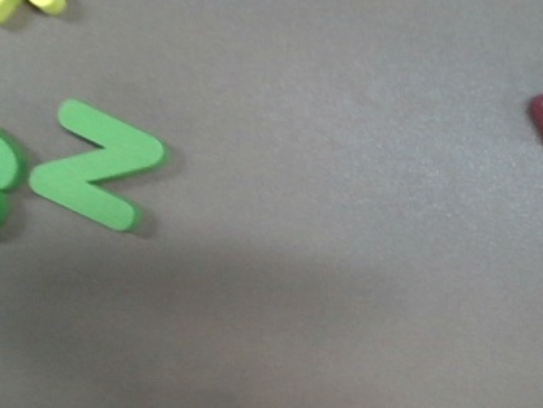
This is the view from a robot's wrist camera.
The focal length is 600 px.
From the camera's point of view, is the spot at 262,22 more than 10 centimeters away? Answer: yep
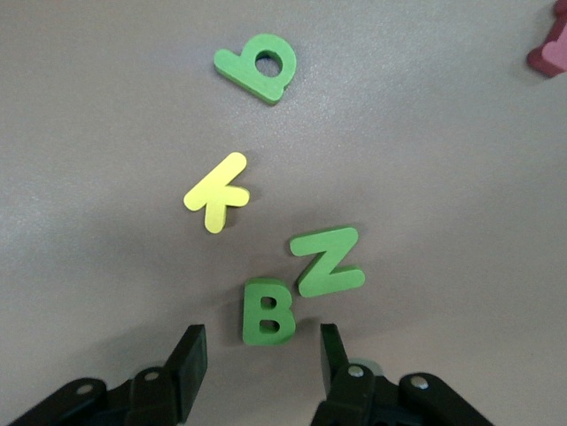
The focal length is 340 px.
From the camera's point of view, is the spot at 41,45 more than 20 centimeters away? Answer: nope
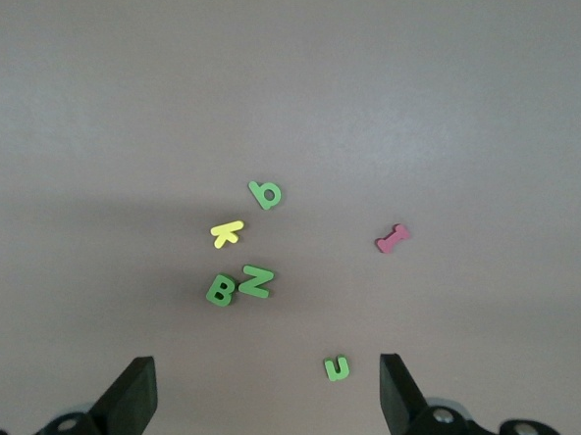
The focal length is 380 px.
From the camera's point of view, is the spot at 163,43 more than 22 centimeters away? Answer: yep
